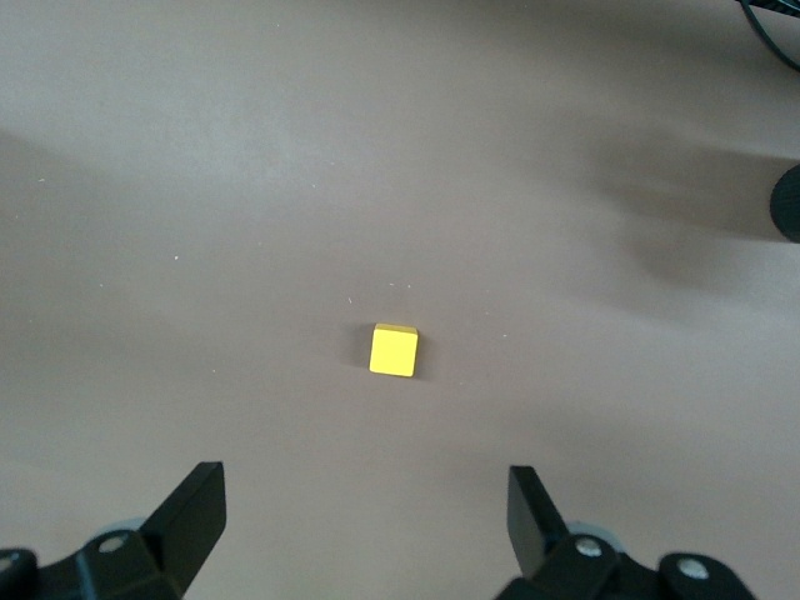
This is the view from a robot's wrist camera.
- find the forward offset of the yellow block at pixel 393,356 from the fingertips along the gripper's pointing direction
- Roughly 37.0 cm.
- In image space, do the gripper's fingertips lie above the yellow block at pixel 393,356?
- No.
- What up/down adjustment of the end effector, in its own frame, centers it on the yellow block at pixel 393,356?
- Down 4.4 cm.
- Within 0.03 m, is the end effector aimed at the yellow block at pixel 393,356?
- No
